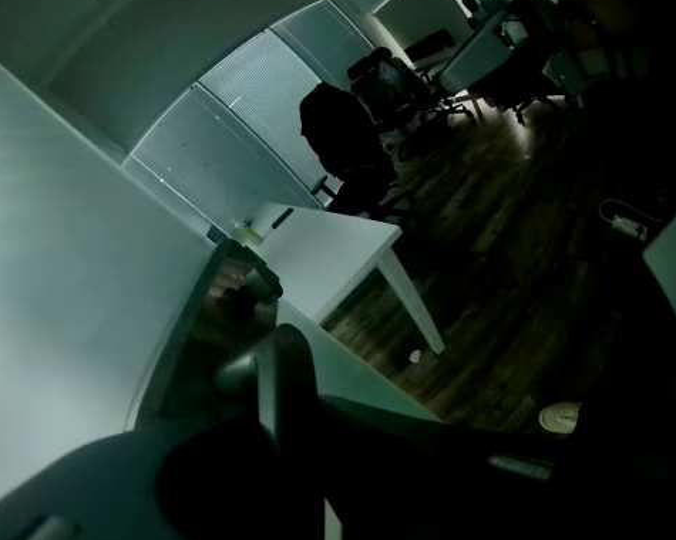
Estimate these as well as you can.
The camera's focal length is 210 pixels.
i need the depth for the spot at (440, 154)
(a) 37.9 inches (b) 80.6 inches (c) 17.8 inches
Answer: (b)
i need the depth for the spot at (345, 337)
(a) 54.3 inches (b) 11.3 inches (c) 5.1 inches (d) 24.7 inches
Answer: (a)
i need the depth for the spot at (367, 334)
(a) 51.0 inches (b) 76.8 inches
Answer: (a)
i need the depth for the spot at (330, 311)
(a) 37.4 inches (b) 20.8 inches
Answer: (b)
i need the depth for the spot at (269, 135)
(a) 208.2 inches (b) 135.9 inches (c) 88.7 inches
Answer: (c)
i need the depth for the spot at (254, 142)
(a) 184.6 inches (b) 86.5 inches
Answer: (b)
